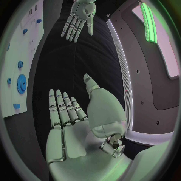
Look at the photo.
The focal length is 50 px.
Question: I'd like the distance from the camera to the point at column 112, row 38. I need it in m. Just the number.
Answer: 1.449

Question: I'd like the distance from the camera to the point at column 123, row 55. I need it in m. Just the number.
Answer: 1.188

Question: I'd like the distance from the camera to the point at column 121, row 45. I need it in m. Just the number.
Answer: 1.185

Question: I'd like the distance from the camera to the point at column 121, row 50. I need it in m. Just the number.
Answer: 1.213

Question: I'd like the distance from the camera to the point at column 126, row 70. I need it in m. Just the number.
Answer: 1.093

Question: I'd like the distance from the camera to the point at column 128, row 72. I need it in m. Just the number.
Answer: 1.089

